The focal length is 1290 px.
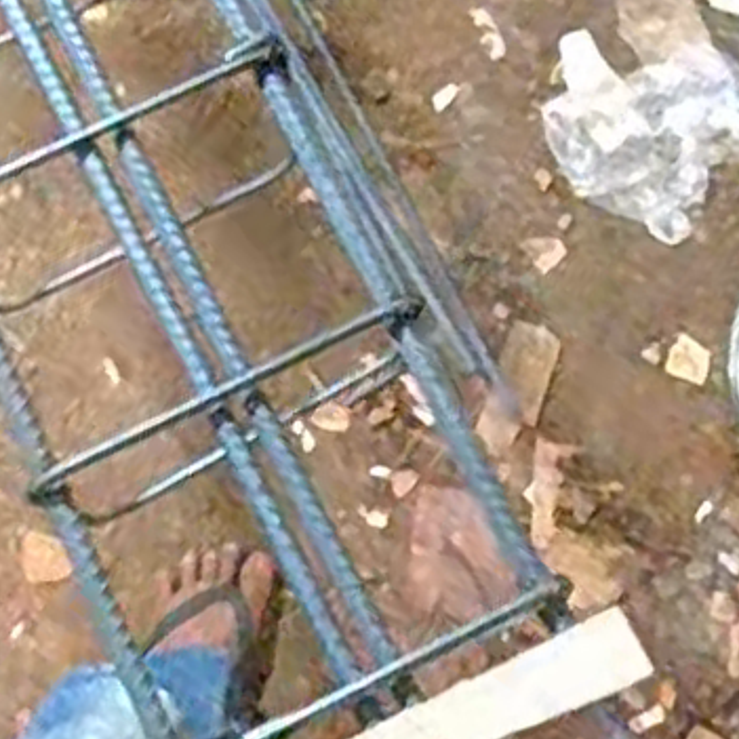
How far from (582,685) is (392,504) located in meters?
0.83

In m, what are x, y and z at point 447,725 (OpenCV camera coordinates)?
(0.034, 0.156, 0.567)

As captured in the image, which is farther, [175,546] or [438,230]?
[438,230]

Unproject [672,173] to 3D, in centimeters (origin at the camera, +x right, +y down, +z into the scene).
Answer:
(35.1, -22.7, 150.2)

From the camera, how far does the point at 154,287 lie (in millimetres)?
636

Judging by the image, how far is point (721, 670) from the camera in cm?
134.3

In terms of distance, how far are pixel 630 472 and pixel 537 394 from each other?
0.13 m

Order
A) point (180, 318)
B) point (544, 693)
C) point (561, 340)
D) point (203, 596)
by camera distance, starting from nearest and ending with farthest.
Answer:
point (544, 693) < point (180, 318) < point (203, 596) < point (561, 340)

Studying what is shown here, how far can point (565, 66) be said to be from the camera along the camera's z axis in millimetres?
1530

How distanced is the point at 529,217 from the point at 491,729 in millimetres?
991

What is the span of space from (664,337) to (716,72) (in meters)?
0.33

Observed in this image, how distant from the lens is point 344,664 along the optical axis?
1.934 ft

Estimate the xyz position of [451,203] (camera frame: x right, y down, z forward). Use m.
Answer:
(0.094, -0.191, 1.482)

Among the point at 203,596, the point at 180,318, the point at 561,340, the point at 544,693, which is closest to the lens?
the point at 544,693

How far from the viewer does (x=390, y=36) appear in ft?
4.97

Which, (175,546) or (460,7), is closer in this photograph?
(175,546)

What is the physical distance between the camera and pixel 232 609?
4.261ft

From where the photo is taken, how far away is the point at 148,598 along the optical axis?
130.4 cm

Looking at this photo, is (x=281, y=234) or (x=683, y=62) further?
(x=683, y=62)

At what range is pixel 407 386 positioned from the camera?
4.574 feet

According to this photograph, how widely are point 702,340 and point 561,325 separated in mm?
162

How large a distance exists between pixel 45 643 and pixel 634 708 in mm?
610

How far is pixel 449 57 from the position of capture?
1521mm
